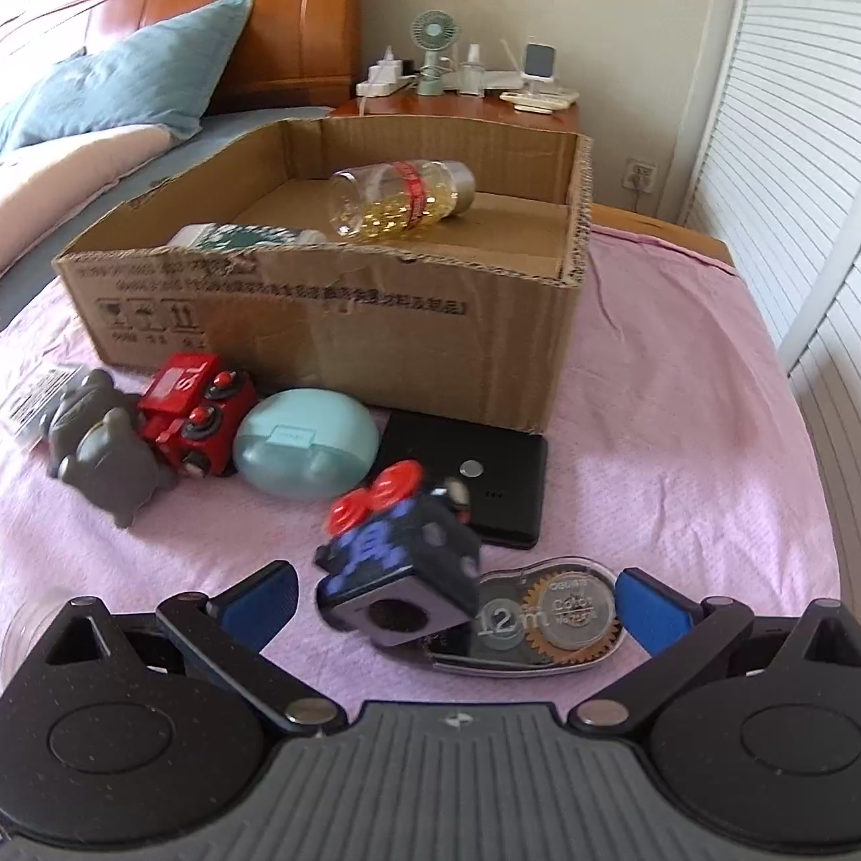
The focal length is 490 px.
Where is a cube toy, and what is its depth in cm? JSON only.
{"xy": [399, 560], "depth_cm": 12.2}
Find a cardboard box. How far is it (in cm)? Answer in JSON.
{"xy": [450, 321], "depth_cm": 16.6}
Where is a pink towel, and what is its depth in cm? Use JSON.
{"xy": [682, 470], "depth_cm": 20.5}
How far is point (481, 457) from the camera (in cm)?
19.4
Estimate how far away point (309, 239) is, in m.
0.21
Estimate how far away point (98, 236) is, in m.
0.19
